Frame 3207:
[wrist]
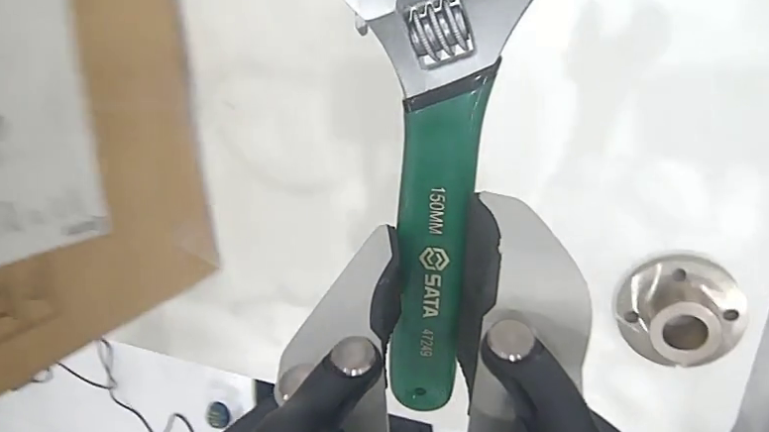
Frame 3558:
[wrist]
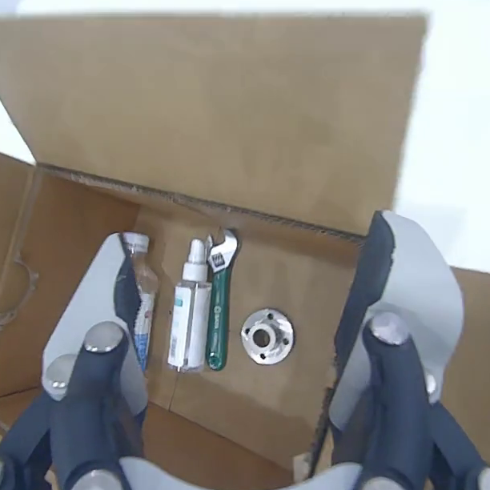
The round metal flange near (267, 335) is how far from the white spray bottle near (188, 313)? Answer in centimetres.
roughly 8.8 centimeters
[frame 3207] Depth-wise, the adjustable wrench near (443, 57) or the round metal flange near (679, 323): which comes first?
the adjustable wrench
